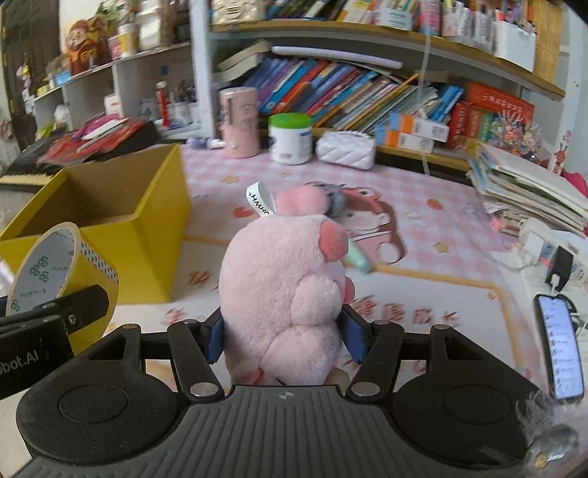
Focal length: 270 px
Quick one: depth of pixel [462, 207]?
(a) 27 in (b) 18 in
(b)

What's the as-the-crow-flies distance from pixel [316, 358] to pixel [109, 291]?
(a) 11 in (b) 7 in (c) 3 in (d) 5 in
(d)

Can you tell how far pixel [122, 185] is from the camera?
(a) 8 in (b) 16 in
(b)

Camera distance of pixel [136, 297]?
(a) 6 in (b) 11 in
(b)

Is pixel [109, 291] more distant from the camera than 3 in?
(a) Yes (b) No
(a)

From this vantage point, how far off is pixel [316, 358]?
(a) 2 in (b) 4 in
(b)

